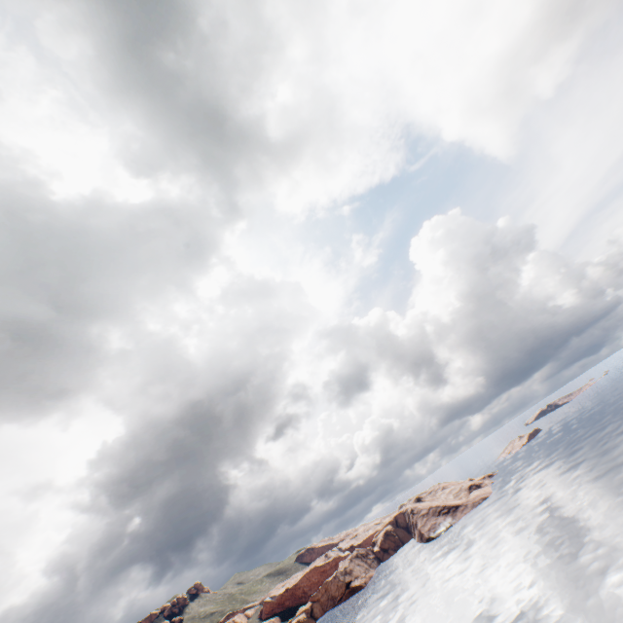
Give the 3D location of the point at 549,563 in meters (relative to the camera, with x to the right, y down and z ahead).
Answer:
(36.51, 38.60, 47.78)

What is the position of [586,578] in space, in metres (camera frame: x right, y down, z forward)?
(34.79, 33.80, 39.41)

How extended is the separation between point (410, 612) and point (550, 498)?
4022 cm

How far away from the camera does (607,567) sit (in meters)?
38.9

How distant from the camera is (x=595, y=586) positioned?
37156mm

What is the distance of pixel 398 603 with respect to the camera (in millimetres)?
72125

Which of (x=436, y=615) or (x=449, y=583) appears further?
(x=449, y=583)

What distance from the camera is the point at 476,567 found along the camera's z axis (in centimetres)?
6331

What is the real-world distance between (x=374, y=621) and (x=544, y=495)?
164ft

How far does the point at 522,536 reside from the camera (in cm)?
6256

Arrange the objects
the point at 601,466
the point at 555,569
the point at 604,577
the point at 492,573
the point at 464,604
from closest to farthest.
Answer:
the point at 604,577, the point at 555,569, the point at 464,604, the point at 492,573, the point at 601,466

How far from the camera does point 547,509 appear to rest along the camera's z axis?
220 ft

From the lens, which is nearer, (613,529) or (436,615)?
(613,529)

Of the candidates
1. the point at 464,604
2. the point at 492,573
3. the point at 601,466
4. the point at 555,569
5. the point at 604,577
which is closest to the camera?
the point at 604,577

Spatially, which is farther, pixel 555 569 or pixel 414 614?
pixel 414 614

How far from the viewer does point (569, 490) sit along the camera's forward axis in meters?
69.1

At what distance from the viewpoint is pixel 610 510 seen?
50.5 m

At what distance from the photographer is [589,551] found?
145ft

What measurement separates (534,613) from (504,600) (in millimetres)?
8394

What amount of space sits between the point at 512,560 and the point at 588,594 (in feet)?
75.5

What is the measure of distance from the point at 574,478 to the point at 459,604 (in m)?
43.2

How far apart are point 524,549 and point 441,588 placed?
1962 centimetres

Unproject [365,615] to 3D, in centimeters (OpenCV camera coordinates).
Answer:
(1360, 7660, 7844)
